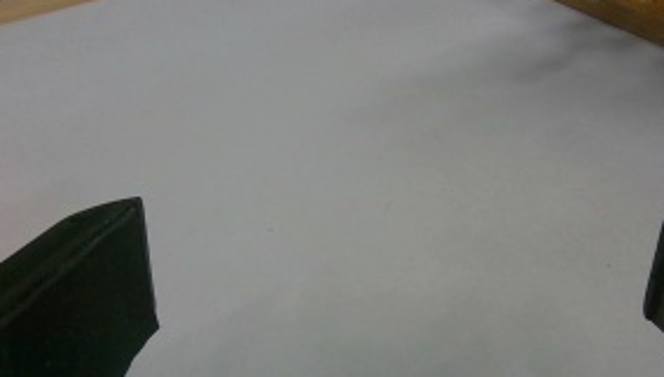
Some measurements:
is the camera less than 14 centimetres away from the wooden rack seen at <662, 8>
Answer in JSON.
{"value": false}
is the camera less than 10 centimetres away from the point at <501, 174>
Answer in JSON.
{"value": false}
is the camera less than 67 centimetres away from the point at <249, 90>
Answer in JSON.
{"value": true}
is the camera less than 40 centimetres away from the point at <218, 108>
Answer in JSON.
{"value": true}
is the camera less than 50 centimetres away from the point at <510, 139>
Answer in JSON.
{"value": true}
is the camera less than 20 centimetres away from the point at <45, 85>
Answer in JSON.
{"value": false}
